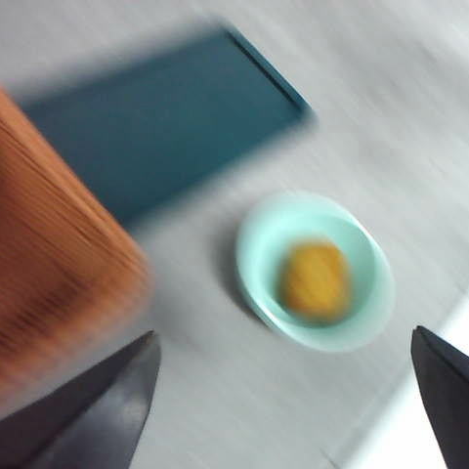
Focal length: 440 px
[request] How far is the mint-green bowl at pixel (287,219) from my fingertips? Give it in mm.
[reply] 285 mm
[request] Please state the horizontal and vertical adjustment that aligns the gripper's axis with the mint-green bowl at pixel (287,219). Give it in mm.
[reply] left by 1 mm, down by 57 mm
